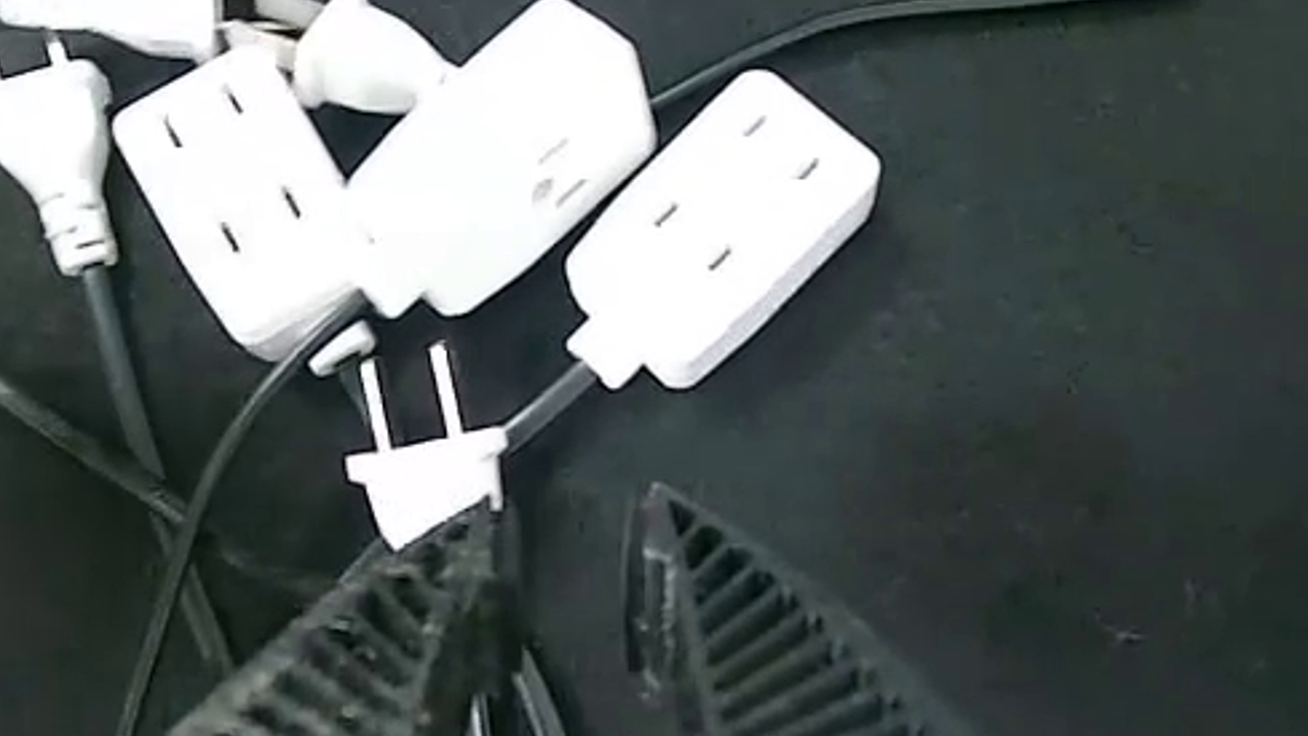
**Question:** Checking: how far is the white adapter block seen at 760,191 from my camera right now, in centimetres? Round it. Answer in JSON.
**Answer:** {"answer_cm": 20}

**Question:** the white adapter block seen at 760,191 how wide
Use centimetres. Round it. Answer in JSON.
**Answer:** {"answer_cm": 3}

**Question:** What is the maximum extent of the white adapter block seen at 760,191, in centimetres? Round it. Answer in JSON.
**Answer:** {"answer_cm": 6}

